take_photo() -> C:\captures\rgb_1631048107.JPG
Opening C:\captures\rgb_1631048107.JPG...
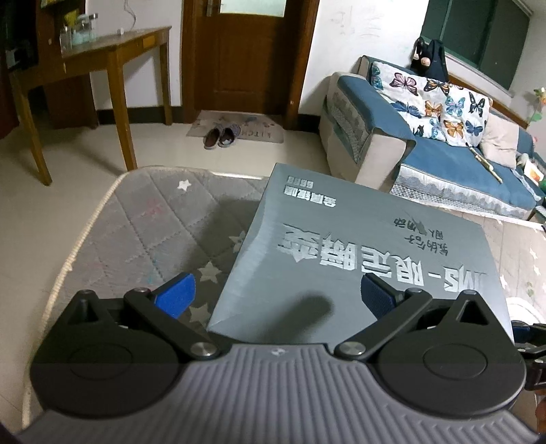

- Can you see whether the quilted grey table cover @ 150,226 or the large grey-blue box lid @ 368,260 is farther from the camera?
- the quilted grey table cover
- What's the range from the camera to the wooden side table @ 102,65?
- about 74.0 centimetres
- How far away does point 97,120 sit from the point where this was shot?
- about 160.5 centimetres
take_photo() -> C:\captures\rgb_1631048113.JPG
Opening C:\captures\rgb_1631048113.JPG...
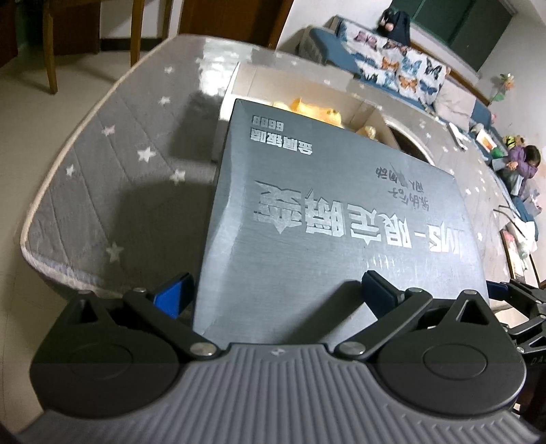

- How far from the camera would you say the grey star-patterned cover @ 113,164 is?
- about 26.3 centimetres
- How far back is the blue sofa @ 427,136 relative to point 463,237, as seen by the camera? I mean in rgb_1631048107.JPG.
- about 116.4 centimetres
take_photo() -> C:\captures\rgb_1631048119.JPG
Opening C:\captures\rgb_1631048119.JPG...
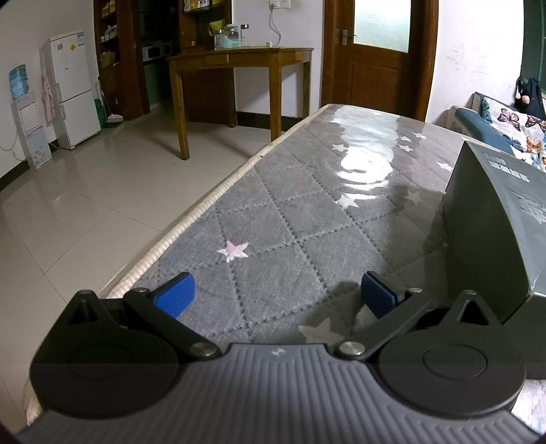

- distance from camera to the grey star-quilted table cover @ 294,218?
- about 20.8 centimetres
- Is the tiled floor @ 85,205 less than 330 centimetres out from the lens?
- yep
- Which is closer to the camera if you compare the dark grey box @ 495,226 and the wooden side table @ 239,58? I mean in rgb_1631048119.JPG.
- the dark grey box
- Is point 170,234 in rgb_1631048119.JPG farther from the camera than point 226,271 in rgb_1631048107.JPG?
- nope
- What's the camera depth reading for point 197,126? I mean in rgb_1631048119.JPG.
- about 241.6 centimetres
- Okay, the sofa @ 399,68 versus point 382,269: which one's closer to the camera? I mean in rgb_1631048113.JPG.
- point 382,269
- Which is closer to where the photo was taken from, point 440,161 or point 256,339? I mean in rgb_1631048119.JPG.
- point 256,339
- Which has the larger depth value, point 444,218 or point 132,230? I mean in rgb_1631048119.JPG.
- point 132,230
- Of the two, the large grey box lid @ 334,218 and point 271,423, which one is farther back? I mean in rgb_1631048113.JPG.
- the large grey box lid @ 334,218
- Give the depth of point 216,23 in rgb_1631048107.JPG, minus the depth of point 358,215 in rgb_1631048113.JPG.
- 125.1 centimetres
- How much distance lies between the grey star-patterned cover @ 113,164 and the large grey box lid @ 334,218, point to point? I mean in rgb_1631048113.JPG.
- about 26.9 centimetres
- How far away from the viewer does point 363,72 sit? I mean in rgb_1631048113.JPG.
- about 162.5 centimetres
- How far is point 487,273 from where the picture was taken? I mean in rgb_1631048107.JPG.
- about 19.2 centimetres
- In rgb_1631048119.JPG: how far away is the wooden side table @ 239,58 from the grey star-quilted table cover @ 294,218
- about 133.6 centimetres
